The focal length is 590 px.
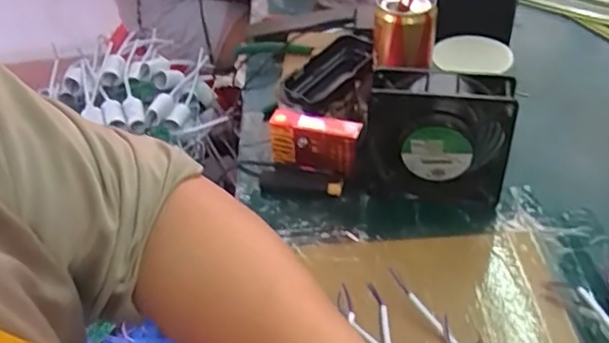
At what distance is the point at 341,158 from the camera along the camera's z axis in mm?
565

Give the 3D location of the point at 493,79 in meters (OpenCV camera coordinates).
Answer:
(0.156, -0.076, 0.490)

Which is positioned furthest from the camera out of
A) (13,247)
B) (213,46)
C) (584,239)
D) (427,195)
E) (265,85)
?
(213,46)

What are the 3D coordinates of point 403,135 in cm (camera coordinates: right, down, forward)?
(8.5, -3.1, 51.0)

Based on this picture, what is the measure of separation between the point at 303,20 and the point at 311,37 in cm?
7.0

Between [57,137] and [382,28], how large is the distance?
12.86 inches

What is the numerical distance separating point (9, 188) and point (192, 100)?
642 mm

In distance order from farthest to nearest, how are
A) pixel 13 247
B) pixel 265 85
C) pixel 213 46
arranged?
pixel 213 46 → pixel 265 85 → pixel 13 247

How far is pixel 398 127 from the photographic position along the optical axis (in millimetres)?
510

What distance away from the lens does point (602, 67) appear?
0.721m

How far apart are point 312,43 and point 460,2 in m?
0.199

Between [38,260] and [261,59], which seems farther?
[261,59]

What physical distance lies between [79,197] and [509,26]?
0.589 metres

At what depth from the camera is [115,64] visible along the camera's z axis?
871mm

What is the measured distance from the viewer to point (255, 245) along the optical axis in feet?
1.184

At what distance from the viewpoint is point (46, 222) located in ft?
1.000

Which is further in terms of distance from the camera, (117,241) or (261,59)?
(261,59)

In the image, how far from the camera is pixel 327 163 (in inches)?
22.74

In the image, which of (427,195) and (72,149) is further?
(427,195)

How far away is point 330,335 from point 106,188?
154 millimetres

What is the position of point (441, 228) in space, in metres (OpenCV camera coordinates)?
(0.126, 0.052, 0.544)

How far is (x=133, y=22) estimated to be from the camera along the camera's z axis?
50.27 inches

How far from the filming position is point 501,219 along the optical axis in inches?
20.87
